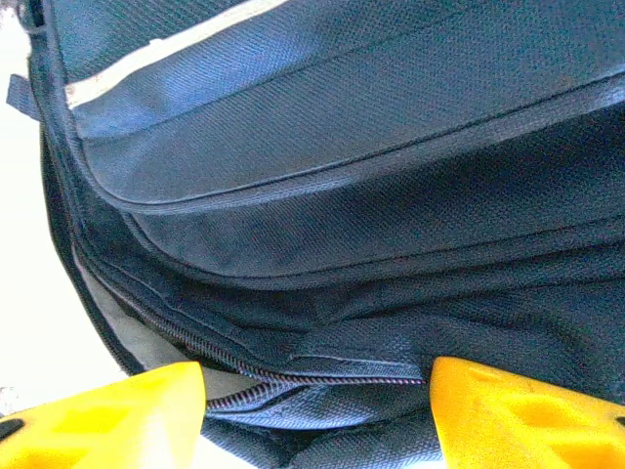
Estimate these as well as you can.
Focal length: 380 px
Please verify whether the lens is less than 60 mm from point (566, 202).
no
What's the camera's distance to point (511, 419)?
about 63 mm
Which has the larger depth value, point (561, 421) or point (473, 331)?
point (473, 331)
What's the camera depth reading for point (422, 277)?
about 103 mm
Could you estimate how far point (389, 258) is from the camera?
about 104 mm
Please report the distance between the lens and point (606, 166).
about 84 mm
